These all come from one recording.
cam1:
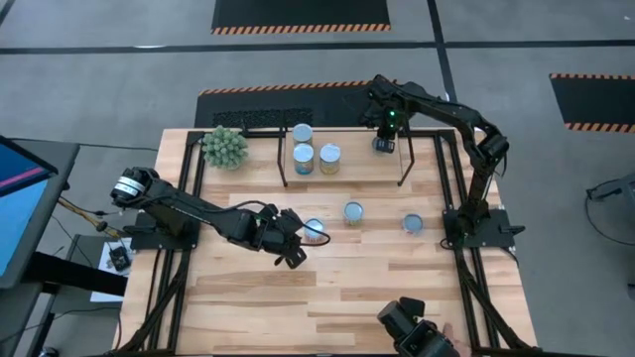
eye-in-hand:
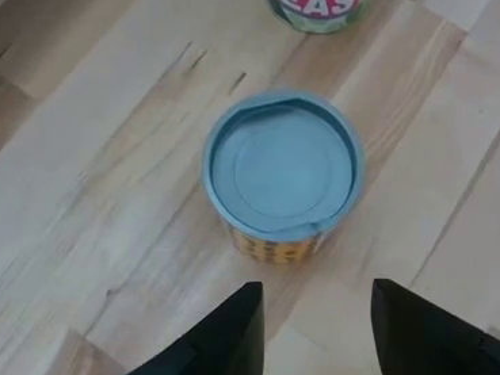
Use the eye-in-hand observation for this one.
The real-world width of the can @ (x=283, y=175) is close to 64 mm.
